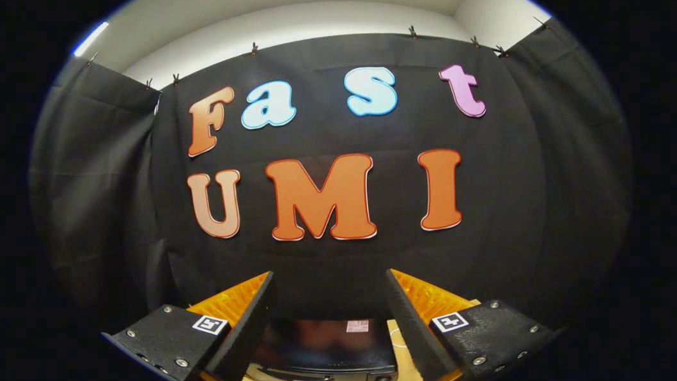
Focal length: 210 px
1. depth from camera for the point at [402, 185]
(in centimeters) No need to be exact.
61 centimeters
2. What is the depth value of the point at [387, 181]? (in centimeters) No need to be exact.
62 centimeters
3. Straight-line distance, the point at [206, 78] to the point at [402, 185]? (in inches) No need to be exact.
41 inches
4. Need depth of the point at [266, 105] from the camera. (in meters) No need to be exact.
0.68 meters
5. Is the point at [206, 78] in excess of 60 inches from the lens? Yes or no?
no
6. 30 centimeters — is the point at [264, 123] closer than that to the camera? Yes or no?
no
